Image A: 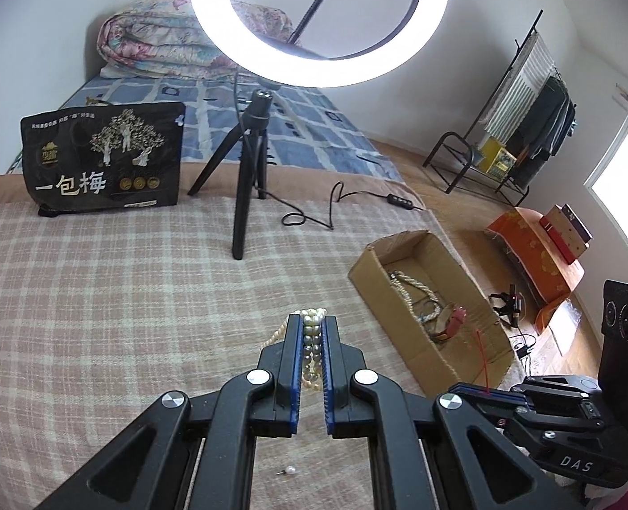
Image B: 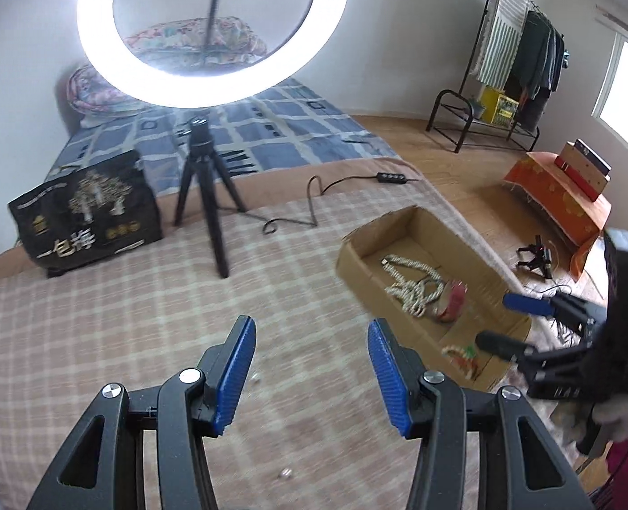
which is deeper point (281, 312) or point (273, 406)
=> I think point (281, 312).
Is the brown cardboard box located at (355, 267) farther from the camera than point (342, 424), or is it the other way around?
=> The brown cardboard box located at (355, 267), it's more distant.
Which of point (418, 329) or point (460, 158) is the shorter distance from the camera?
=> Should be point (418, 329).
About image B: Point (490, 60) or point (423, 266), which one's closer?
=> Should be point (423, 266).
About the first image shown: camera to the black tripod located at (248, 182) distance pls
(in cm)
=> Roughly 30.8 cm.
